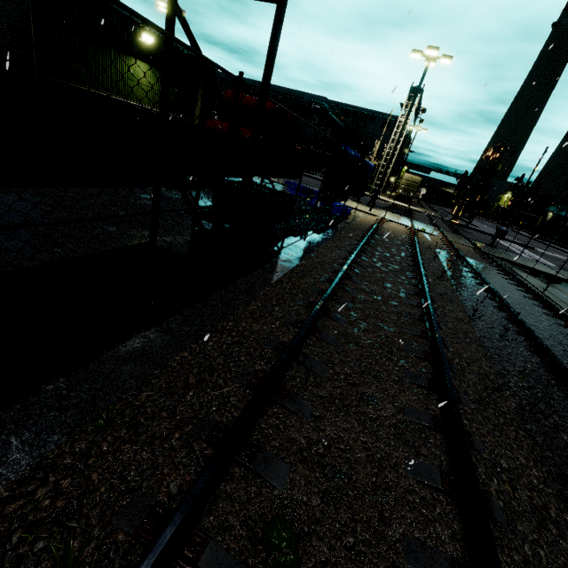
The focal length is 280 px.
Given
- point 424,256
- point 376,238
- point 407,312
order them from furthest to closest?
point 376,238 > point 424,256 > point 407,312

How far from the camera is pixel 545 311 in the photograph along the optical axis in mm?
9398

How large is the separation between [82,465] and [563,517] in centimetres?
452

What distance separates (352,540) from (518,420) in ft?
11.4

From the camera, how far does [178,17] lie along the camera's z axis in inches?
166

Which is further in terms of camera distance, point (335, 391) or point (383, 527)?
point (335, 391)

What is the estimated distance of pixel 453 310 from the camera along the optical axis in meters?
7.28

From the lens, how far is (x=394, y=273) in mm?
8570

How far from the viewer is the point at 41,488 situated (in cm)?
196

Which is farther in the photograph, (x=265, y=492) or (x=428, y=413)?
(x=428, y=413)

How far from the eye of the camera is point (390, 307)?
6195 millimetres

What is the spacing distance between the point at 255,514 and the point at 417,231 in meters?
20.1

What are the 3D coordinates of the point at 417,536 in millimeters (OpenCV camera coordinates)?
(1060, 2004, 2254)

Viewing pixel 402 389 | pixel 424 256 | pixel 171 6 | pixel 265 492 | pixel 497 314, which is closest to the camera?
pixel 265 492

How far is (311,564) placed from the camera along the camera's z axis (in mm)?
1929

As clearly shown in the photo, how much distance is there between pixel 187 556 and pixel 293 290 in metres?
4.35

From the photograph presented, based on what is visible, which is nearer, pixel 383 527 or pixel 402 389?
pixel 383 527

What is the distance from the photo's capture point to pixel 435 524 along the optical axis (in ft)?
7.76

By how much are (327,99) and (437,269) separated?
40.8 meters

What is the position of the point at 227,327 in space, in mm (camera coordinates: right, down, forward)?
(-822, 641, 4145)

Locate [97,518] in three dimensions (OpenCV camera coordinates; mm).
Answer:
(-1213, 1525, 1845)

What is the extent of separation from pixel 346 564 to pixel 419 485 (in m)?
1.06

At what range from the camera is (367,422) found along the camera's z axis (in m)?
3.17
